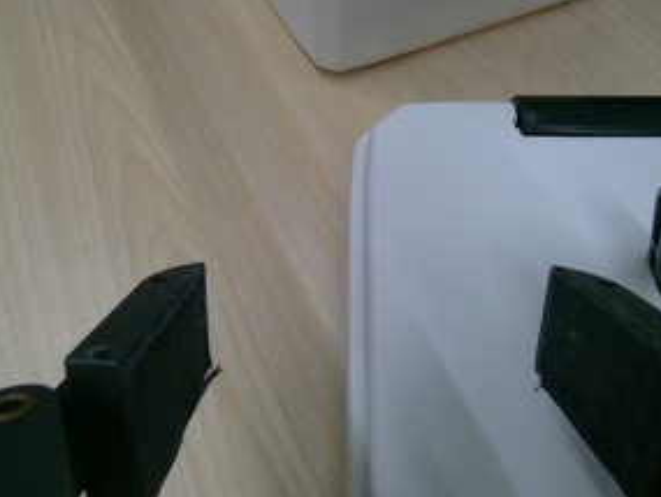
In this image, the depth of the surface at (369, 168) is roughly 168 mm.
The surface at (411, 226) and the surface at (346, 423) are 64 mm apart.
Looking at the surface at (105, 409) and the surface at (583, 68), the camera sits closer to the surface at (105, 409).
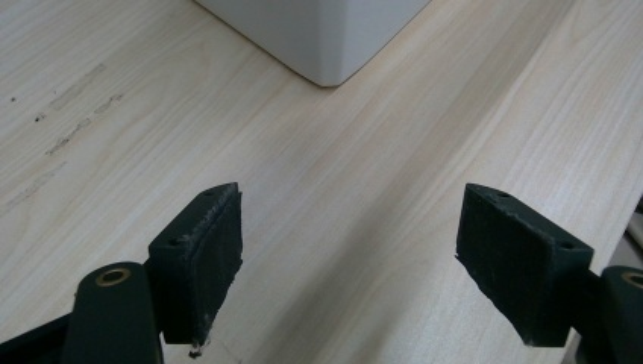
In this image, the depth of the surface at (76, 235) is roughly 166 mm.
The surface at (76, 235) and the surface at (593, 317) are 206 mm apart.
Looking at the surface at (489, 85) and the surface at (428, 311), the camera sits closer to the surface at (428, 311).
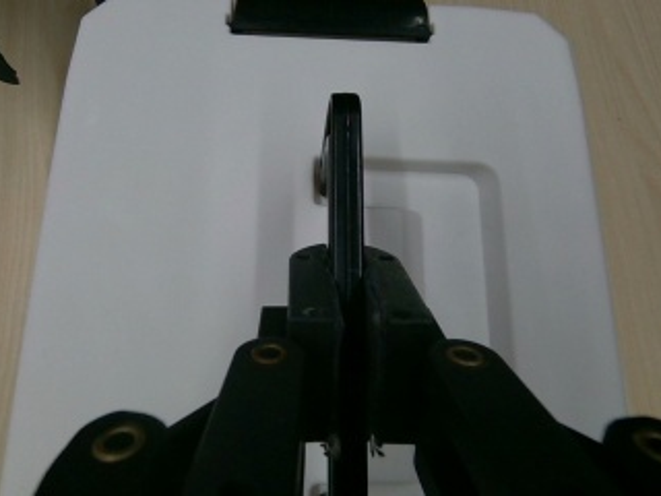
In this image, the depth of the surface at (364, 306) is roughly 87 mm.
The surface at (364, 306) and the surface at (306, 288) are 12 mm apart.
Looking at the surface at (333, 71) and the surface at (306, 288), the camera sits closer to the surface at (306, 288).
